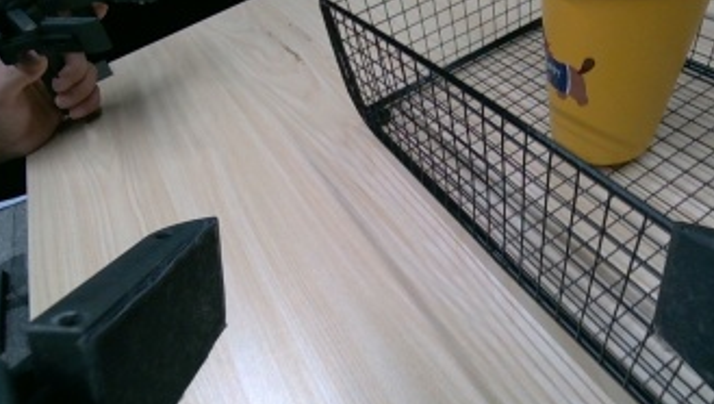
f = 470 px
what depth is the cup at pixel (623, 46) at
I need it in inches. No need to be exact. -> 8 in
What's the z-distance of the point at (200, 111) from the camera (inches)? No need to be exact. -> 17 in
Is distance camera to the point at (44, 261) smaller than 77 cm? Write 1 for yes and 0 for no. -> 1
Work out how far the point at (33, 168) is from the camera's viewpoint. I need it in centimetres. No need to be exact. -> 45 cm
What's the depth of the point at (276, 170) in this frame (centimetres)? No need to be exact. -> 35 cm
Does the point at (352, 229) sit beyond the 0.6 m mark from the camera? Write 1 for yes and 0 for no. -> 0
